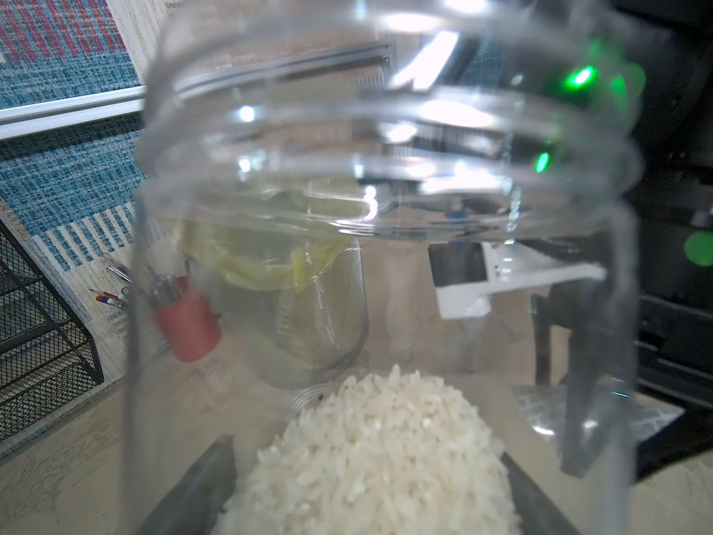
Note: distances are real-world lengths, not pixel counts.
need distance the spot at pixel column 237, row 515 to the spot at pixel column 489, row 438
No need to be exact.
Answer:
Roughly 5 cm
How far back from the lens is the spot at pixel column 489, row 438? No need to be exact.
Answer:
Roughly 6 cm
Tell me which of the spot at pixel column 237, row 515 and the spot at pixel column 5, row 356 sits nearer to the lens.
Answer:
The spot at pixel column 237, row 515
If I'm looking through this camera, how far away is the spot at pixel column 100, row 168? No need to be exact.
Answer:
Roughly 45 cm
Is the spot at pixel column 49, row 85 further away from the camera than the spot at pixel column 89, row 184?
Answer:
No
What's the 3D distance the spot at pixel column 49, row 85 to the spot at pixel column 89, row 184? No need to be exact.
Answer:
Roughly 12 cm
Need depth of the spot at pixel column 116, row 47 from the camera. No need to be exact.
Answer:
Roughly 42 cm
